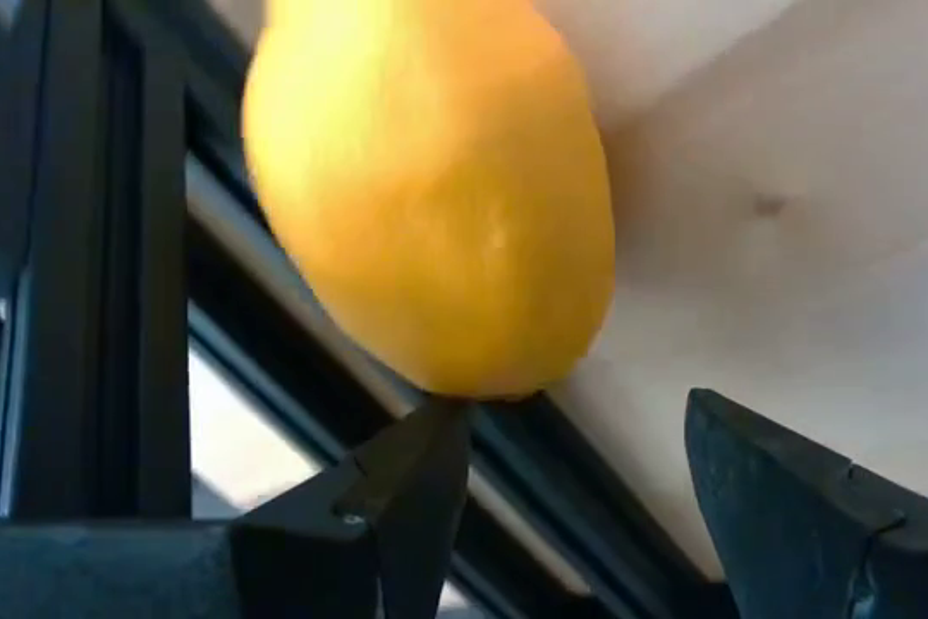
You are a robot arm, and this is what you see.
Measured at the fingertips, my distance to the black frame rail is 8.4 centimeters.
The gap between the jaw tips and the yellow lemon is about 5.1 centimeters.
